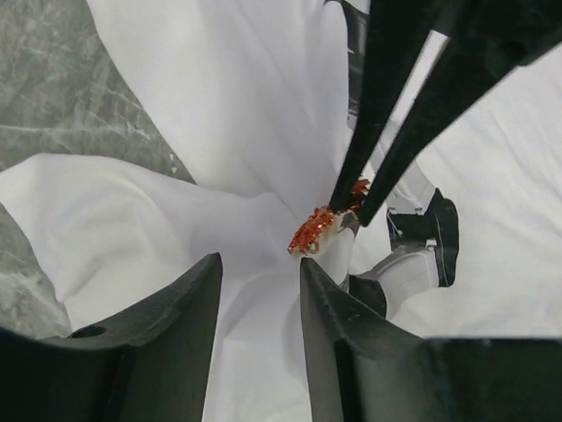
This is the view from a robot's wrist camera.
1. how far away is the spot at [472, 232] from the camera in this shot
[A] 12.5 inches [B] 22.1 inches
[A]
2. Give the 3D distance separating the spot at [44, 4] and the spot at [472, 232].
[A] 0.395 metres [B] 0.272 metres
[A]
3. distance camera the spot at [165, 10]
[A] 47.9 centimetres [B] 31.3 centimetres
[B]
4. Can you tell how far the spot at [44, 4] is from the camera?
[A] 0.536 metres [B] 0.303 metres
[B]
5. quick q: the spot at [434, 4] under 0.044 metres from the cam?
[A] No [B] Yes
[A]
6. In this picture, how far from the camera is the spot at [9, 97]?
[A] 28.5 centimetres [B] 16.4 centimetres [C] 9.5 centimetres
[A]
